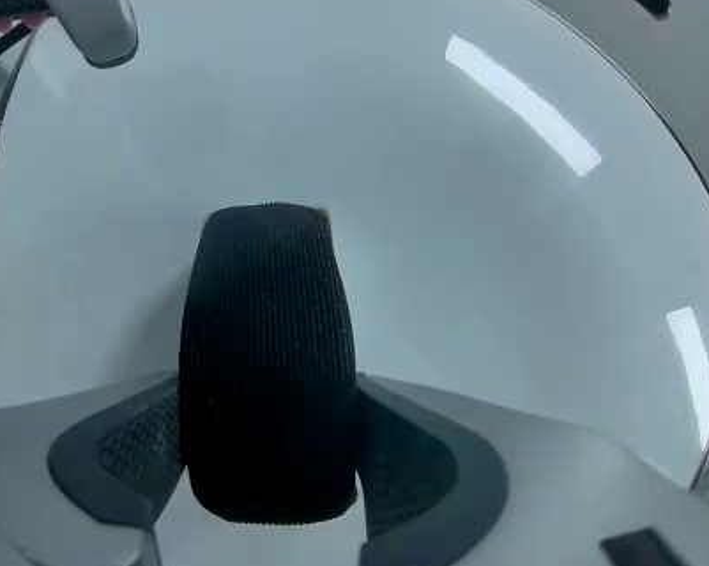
What's the distance from my viewpoint to the black felt eraser near (266, 352)?
=> About 0.089 meters from the camera.
From the viewpoint of this shot, is pixel (294, 382) under 0.2 meters away? True or false?
=> True
What's the range from the camera to pixel (205, 331)?
=> 0.087 meters or so.
Which lies at a shorter distance from the camera: pixel (179, 398) or pixel (331, 124)?
=> pixel (179, 398)
From the camera, how far is pixel (354, 421)?
=> It's 0.094 meters away.
How far does pixel (152, 386) lie from the point of view of this shot?
=> About 0.078 meters from the camera.
Give the depth of pixel (236, 298) relative to the camera.
=> 0.092 meters or so.
